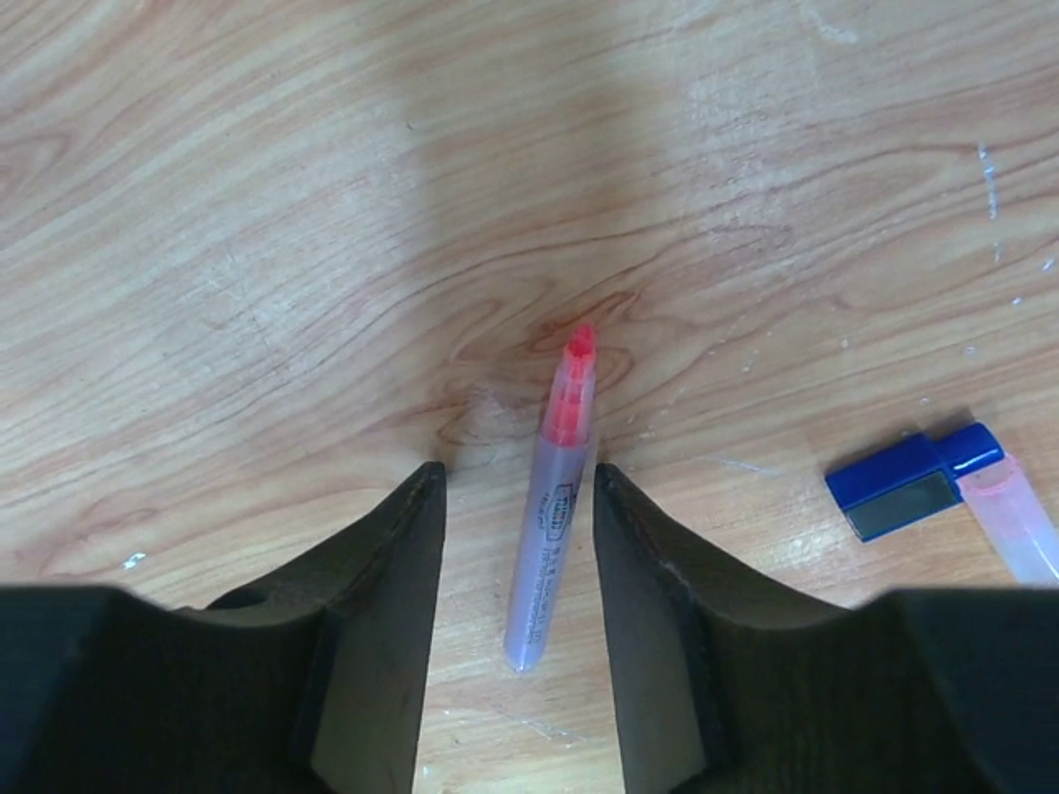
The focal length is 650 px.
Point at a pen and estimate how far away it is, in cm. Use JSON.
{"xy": [560, 454], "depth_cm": 13.4}
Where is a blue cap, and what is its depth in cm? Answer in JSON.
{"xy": [899, 487], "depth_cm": 13.4}
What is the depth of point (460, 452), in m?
0.148
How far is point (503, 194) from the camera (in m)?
0.115
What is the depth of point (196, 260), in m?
0.124
